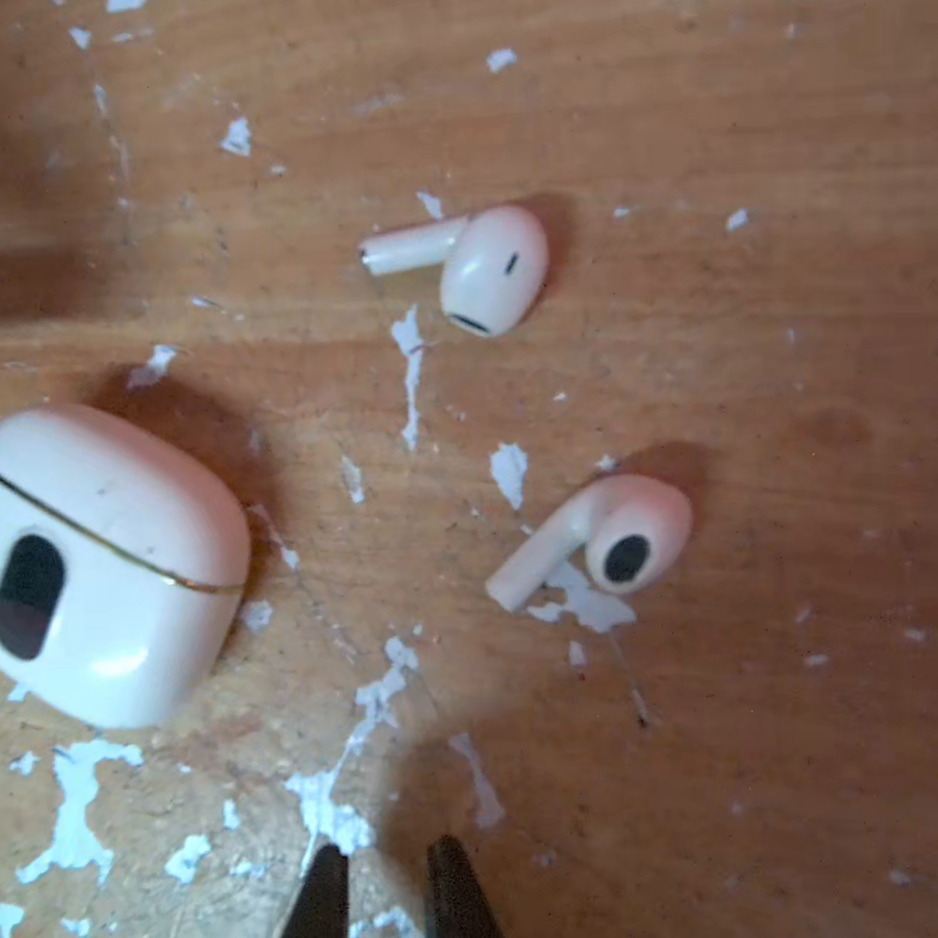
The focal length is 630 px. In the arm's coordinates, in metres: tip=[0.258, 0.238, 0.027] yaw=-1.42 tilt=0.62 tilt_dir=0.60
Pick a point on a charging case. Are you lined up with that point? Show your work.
Charging case: pixel (99, 531)
Spot straight below the gripper: (416, 845)
Gap right in the picture: about -0.043 m
Gap up in the picture: about 0.048 m
Picture right, in the arm's axes = (cos(yaw), sin(yaw)) = (cos(-1.42), sin(-1.42)) = (0.150, -0.989)
Picture up, in the arm's axes = (-sin(yaw), cos(yaw)) = (0.989, 0.150)
Move = gap right * picture right + gap up * picture up = -0.043 * (0.150, -0.989) + 0.048 * (0.989, 0.150) = (0.041, 0.050) m
Goal = tip + move = (0.258, 0.238) + (0.041, 0.050) = (0.299, 0.288) m
Length of the move = sqrt(0.041^2 + 0.050^2) = 0.065 m
Lined up (within 0.02 m)? 0.065 >= 0.02, so no
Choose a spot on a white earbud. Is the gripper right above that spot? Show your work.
White earbud: pixel (628, 515)
Spot straight below the gripper: (416, 845)
Gap right in the picture: about 0.034 m
Gap up in the picture: about 0.049 m
Picture right, in the arm's axes = (cos(yaw), sin(yaw)) = (cos(-1.42), sin(-1.42)) = (0.150, -0.989)
Picture up, in the arm's axes = (-sin(yaw), cos(yaw)) = (0.989, 0.150)
Move = gap right * picture right + gap up * picture up = 0.034 * (0.150, -0.989) + 0.049 * (0.989, 0.150) = (0.054, -0.026) m
Goal = tip + move = (0.258, 0.238) + (0.054, -0.026) = (0.312, 0.212) m
Length of the move = sqrt(0.054^2 + (-0.026)^2) = 0.060 m
Lined up (within 0.02 m)? 0.060 >= 0.02, so no
